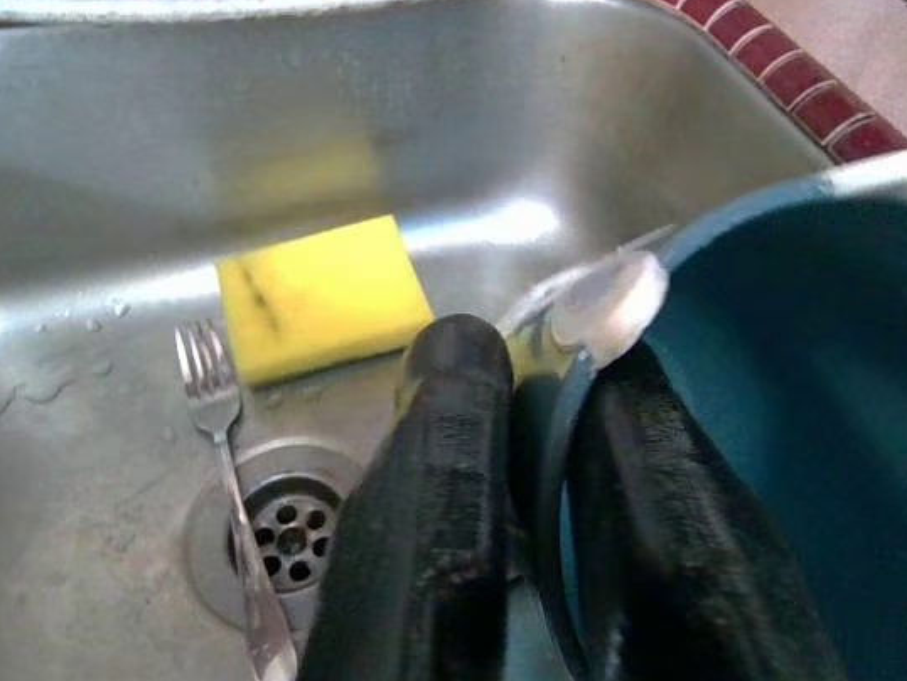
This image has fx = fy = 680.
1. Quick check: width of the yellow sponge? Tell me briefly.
The width of the yellow sponge is 9.0 cm.
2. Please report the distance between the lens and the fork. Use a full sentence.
From where the picture was taken, the fork is about 32.1 cm away.
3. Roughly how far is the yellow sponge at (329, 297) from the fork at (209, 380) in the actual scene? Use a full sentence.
The vector from the yellow sponge at (329, 297) to the fork at (209, 380) has a length of 6.9 cm.
